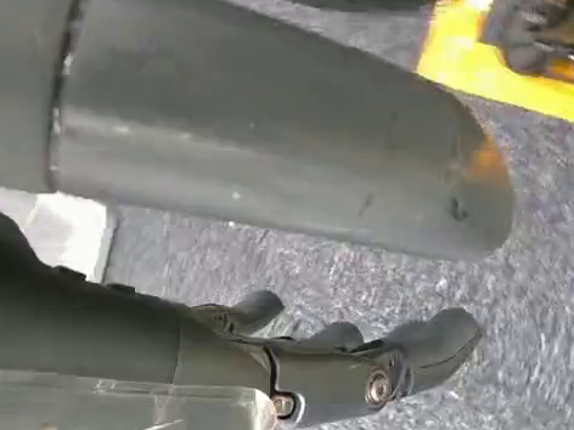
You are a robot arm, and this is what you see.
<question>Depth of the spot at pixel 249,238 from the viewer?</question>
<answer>From where the picture was taken, the spot at pixel 249,238 is about 86.7 cm away.</answer>
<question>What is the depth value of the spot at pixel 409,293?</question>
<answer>Relative to the camera, the spot at pixel 409,293 sits at a depth of 67.2 cm.</answer>
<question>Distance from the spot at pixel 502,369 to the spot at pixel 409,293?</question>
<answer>Taking depth into account, the spot at pixel 409,293 and the spot at pixel 502,369 are 14.5 cm apart.</answer>
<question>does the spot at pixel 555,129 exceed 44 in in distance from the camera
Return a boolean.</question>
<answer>false</answer>
